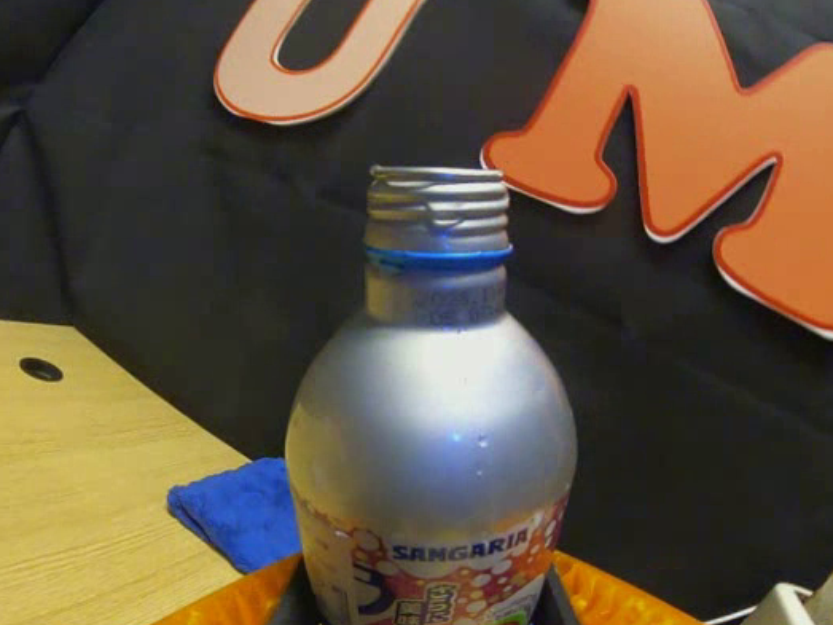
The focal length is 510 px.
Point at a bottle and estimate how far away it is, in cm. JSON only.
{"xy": [427, 444], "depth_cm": 8.4}
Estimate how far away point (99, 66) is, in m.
0.561
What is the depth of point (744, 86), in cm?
33.4
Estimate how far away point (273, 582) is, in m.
0.122
